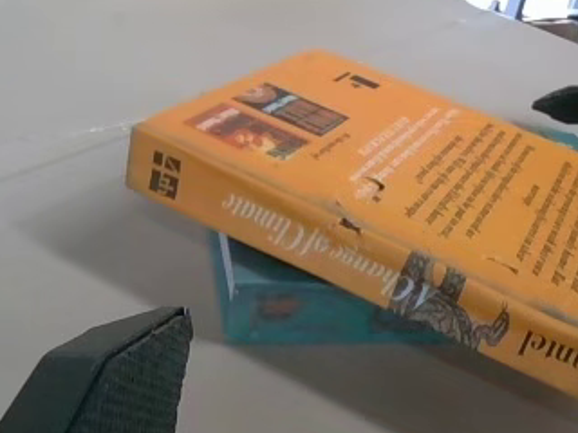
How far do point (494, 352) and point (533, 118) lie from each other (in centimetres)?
36.3

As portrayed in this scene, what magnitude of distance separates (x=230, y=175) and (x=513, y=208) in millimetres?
116

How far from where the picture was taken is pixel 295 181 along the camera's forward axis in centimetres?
27.1

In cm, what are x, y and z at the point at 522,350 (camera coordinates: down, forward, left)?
(4.6, 23.5, -8.0)

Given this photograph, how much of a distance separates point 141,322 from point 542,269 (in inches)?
7.65

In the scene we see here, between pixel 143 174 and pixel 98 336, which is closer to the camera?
pixel 98 336

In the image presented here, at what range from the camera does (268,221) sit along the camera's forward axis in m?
0.266

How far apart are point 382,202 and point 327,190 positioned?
2.1cm

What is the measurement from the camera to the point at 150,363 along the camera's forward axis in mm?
88

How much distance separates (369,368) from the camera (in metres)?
0.278

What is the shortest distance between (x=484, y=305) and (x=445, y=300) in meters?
0.014

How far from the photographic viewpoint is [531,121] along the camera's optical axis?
549mm

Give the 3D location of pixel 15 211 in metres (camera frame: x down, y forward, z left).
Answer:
(-0.001, 0.321, 0.117)

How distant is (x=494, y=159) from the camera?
32.6cm

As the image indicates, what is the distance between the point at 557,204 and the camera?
0.301m

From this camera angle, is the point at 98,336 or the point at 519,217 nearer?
the point at 98,336

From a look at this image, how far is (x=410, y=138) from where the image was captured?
329mm

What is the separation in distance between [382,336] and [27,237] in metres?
0.153

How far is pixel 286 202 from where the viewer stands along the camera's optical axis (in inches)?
10.29

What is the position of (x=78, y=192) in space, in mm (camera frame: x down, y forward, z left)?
(-10, 345, 97)
